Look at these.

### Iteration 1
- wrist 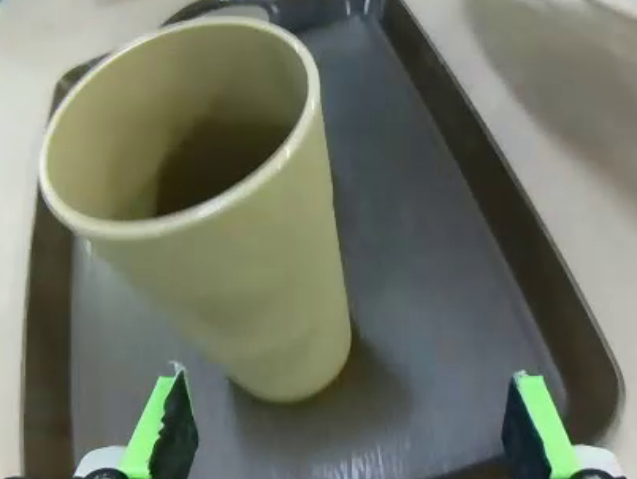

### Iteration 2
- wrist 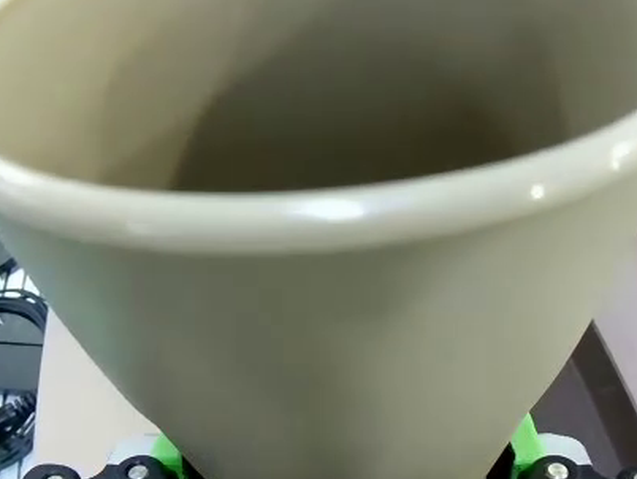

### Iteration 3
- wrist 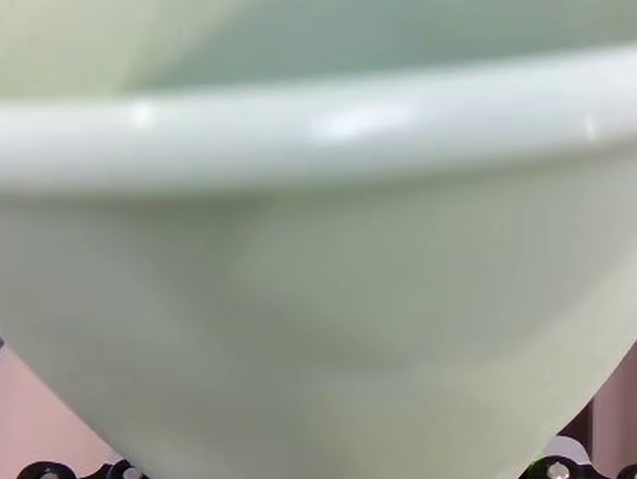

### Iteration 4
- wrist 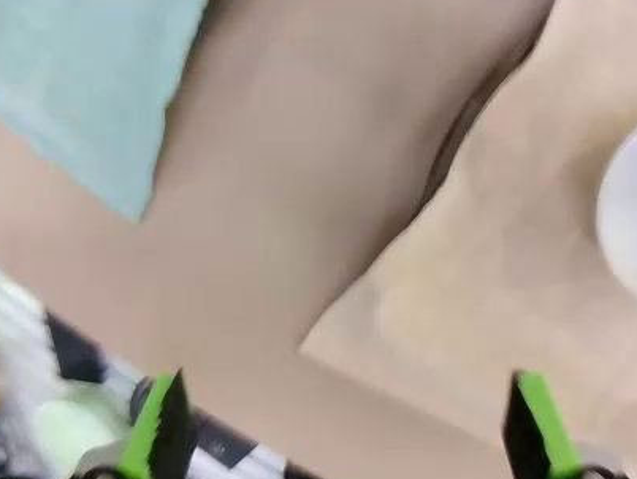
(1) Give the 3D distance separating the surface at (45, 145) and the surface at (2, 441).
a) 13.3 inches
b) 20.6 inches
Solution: b
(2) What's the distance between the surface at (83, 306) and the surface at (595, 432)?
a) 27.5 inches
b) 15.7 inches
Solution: b
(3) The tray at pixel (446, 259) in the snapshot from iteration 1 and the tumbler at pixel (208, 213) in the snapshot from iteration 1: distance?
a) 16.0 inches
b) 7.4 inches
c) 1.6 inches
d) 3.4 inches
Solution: b
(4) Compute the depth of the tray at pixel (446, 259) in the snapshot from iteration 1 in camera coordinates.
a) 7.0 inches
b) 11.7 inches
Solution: b
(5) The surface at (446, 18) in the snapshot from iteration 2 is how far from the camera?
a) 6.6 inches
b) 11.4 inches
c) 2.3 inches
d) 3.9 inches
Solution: d
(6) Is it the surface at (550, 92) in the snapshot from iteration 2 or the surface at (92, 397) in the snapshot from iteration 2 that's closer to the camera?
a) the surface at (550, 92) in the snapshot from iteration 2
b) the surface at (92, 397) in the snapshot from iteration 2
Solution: a
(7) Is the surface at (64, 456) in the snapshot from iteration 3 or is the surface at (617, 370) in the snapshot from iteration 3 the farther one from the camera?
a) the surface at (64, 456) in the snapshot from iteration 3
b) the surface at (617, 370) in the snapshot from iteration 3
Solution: b
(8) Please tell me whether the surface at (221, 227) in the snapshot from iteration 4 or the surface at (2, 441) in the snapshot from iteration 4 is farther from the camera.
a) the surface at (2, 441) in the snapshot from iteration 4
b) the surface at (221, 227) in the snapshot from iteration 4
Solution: a
